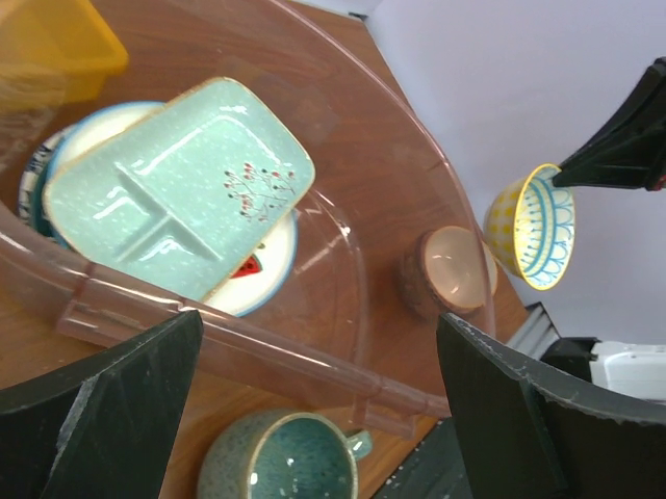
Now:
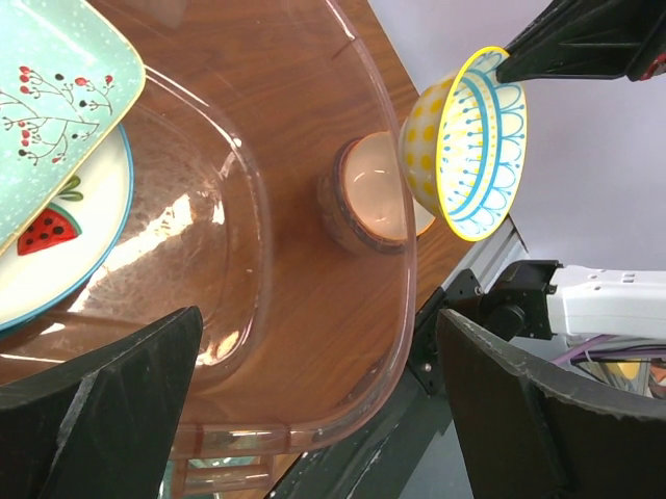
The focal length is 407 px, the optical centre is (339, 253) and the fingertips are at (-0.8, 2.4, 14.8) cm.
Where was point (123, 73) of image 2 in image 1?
[300, 171]
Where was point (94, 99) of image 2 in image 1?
[281, 185]
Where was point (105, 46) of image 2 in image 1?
[292, 155]
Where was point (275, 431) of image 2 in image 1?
[418, 396]
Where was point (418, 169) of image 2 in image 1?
[500, 234]
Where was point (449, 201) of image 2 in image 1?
[520, 261]
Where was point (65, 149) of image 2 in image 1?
[266, 213]
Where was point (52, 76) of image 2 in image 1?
[260, 170]
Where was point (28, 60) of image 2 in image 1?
[249, 160]
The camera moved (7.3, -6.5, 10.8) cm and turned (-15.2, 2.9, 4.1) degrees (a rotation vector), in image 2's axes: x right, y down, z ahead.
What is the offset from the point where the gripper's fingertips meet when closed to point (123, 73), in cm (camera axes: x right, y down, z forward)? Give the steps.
In image 1: (300, 171)
Lens distortion: small
With the camera's turn undone = (300, 171) rotated by (15.2, -2.9, -4.1) degrees = (264, 53)
Parallax in x = 264 - 123 = 141 px
Pixels from centre = 264 - 339 = -75 px
Depth = (focal length × move right - pixels from centre × move ahead) / parallax = (407 × 7.3 - (-75) × 10.8) / 141 = (2971.1 - (-810)) / 141 = 3781.1 / 141 = 26.8 cm
Right of the camera ≈ -14.5 cm
Down from the camera ≈ -12.0 cm
From the fingertips = (right, down, depth) - fingertips = (-14.5, -12.0, 26.8) - (-0.8, 2.4, 14.8) = (-13.7, -14.4, 12.0) cm
Between the fingers? no
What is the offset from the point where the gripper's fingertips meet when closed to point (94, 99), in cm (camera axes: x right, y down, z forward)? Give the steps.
In image 1: (281, 185)
Lens distortion: small
With the camera's turn undone = (281, 185) rotated by (15.2, -2.9, -4.1) degrees = (245, 70)
Parallax in x = 245 - 94 = 151 px
Pixels from centre = 245 - 339 = -94 px
Depth = (focal length × move right - pixels from centre × move ahead) / parallax = (407 × 7.3 - (-94) × 10.8) / 151 = (2971.1 - (-1015.2)) / 151 = 3986.3 / 151 = 26.4 cm
Right of the camera ≈ -16.2 cm
Down from the camera ≈ -10.1 cm
From the fingertips = (right, down, depth) - fingertips = (-16.2, -10.1, 26.4) - (-0.8, 2.4, 14.8) = (-15.4, -12.5, 11.6) cm
Between the fingers? no
